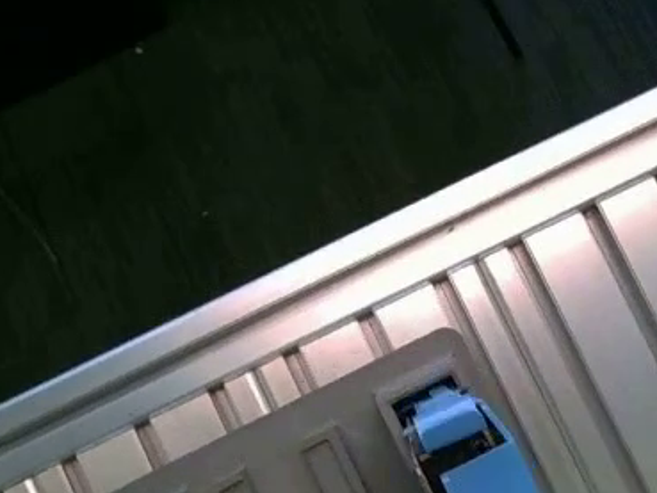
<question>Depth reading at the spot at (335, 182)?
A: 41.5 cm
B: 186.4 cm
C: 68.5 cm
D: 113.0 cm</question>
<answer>D: 113.0 cm</answer>
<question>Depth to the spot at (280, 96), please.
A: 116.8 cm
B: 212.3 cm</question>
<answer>A: 116.8 cm</answer>
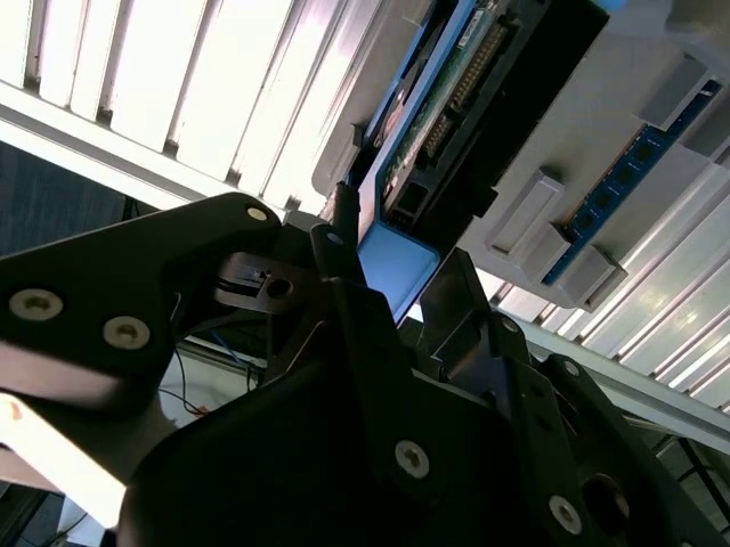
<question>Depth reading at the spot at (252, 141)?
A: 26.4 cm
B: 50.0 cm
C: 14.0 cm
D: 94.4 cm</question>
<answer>A: 26.4 cm</answer>
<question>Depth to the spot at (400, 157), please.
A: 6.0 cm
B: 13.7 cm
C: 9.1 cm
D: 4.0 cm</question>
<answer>B: 13.7 cm</answer>
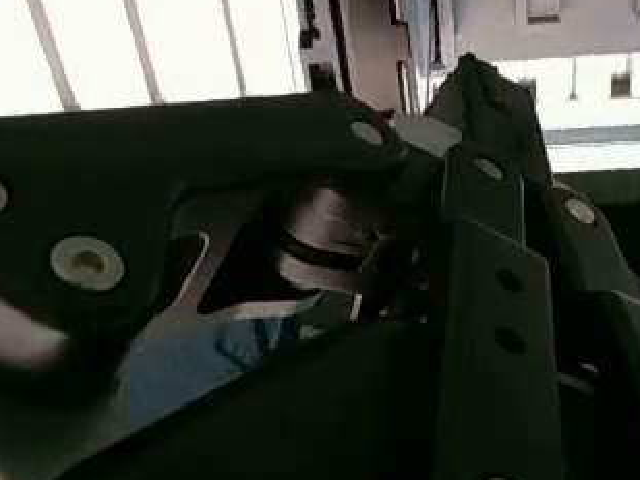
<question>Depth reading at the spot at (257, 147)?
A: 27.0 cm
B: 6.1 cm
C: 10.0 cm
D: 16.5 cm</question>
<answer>C: 10.0 cm</answer>
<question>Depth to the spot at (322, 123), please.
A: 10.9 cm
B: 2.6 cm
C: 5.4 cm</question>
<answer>A: 10.9 cm</answer>
